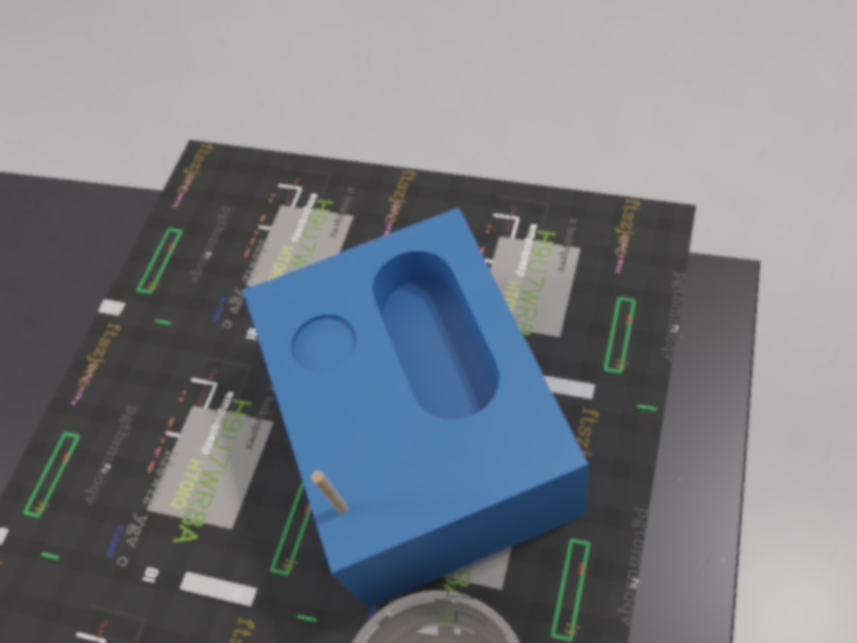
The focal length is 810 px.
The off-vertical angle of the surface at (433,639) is 50 degrees.
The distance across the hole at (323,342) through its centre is 3.5 cm.
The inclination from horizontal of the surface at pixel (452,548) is 90 degrees.
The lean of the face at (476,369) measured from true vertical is 90 degrees.
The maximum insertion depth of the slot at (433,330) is 2.9 cm.
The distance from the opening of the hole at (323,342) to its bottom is 0.4 cm.
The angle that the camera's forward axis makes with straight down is 32 degrees.
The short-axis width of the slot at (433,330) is 4.6 cm.
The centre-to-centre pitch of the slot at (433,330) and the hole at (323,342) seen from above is 5.9 cm.
